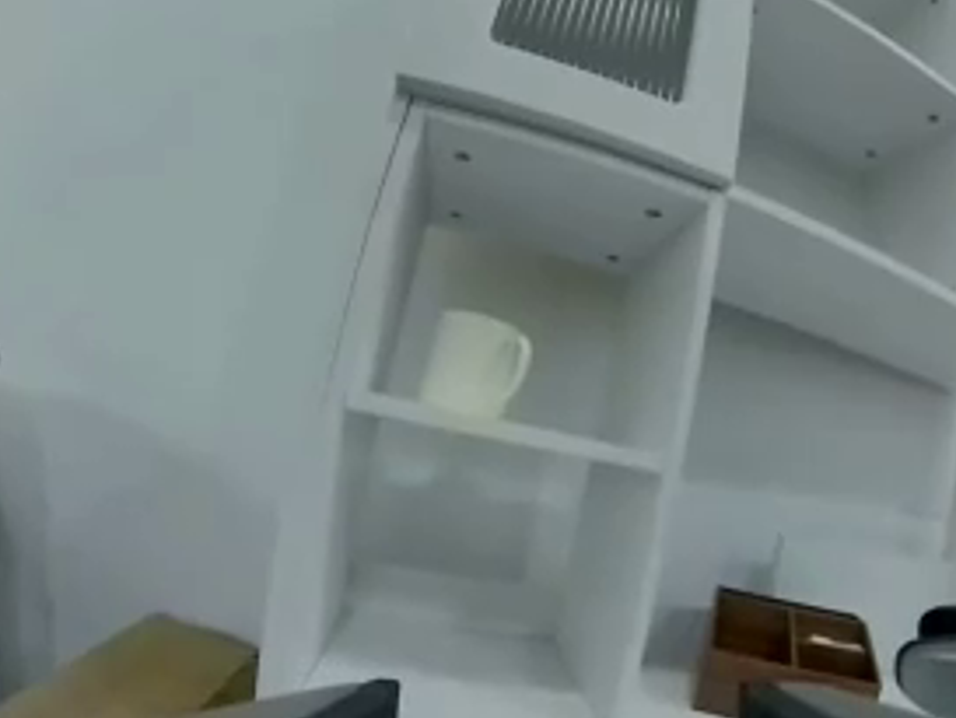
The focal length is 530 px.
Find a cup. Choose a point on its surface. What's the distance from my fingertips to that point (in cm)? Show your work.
Where the fingertips would meet: pixel (596, 679), depth: about 11.0 cm
Cup: pixel (470, 366), depth: about 45.4 cm
Ahead = object depth - fingertip depth = 45.4 - 11.0 = 34.4 cm
Right of the fingertips: about -8.6 cm
Down from the fingertips: about -11.5 cm
Distance = sqrt(ahead^2 + right^2 + down^2) = sqrt(34.4^2 + (-8.6)^2 + (-11.5)^2) = 37.3 cm
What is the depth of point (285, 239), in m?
0.661
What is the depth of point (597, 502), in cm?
56.2
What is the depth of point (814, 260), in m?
0.520
